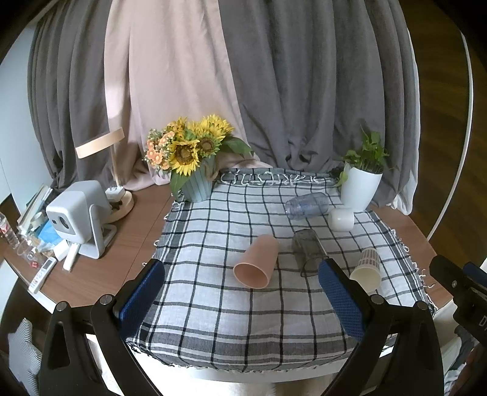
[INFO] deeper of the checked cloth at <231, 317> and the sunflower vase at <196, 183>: sunflower vase
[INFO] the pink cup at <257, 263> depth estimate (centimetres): 33.1
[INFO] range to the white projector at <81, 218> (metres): 0.334
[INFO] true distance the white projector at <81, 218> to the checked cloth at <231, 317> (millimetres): 417
